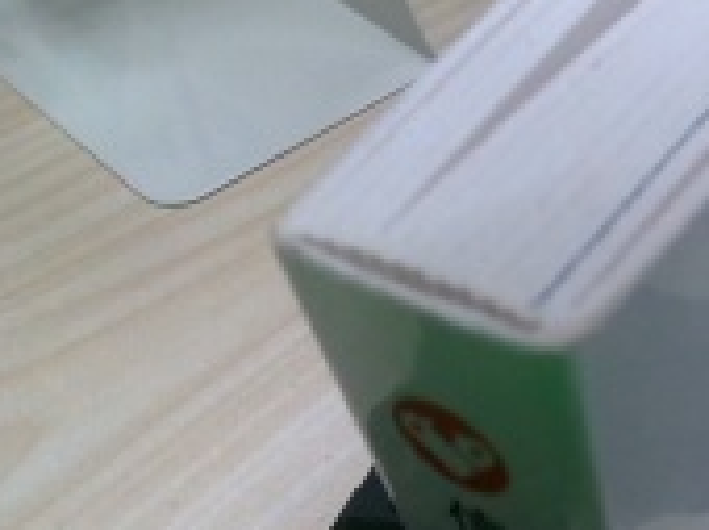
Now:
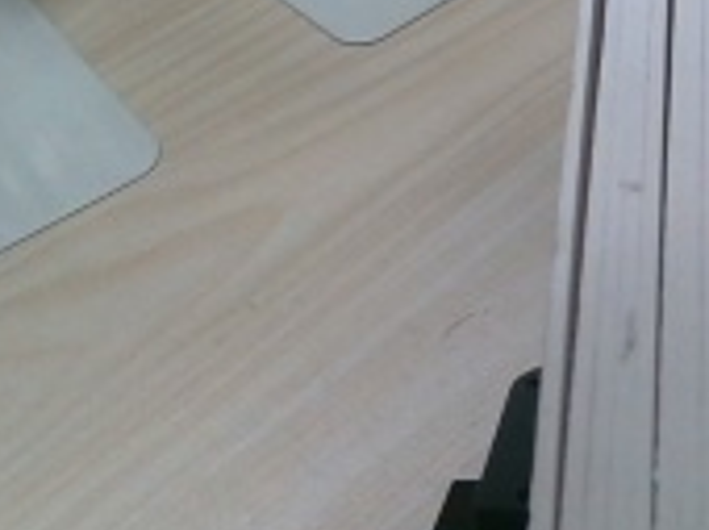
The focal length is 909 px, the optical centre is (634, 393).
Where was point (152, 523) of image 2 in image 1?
out of view
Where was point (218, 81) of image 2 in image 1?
out of view
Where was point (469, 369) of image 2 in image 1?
out of view
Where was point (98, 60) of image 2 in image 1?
out of view
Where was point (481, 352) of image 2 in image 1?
out of view
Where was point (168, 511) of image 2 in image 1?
out of view
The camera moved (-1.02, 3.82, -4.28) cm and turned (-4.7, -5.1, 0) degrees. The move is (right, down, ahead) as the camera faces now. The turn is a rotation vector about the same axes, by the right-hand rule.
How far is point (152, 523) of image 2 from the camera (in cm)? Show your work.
Same point in image 1: out of view, so can't triangulate
Estimated depth ≈ 18.2 cm
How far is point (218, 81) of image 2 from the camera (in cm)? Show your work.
Same point in image 1: out of view, so can't triangulate
Estimated depth ≈ 24.8 cm
